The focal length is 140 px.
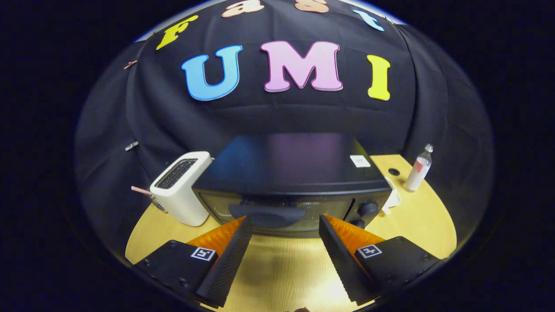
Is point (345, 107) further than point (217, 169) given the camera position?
Yes

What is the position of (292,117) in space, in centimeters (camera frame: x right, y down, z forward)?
(6.9, -20.3, 63.8)

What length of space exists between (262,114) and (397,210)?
0.668 meters

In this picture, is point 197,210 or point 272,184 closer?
point 272,184

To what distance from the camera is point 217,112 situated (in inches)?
24.15

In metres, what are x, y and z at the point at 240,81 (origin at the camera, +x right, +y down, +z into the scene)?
(-0.163, -0.377, 0.542)

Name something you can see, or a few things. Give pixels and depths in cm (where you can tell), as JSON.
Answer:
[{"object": "white slot toaster", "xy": [181, 187], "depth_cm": 25.6}, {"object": "wooden table", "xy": [279, 271]}, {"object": "door handle", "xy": [266, 214], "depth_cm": 18.4}, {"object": "clear plastic bottle", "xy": [418, 169]}, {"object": "black toaster oven", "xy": [288, 173], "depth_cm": 21.3}]

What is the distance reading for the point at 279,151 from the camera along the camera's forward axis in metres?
0.279

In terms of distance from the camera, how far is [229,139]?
2.254 ft

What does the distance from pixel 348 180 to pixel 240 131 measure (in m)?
0.584

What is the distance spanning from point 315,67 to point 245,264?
2.666 feet

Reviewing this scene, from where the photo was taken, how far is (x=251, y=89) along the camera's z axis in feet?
1.861

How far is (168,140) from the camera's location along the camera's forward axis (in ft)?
2.138

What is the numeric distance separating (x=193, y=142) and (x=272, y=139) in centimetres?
55.3

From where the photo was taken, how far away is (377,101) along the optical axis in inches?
22.72

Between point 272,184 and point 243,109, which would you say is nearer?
point 272,184

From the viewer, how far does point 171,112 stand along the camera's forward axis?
56.5 centimetres

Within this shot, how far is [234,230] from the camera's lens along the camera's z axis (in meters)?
0.107
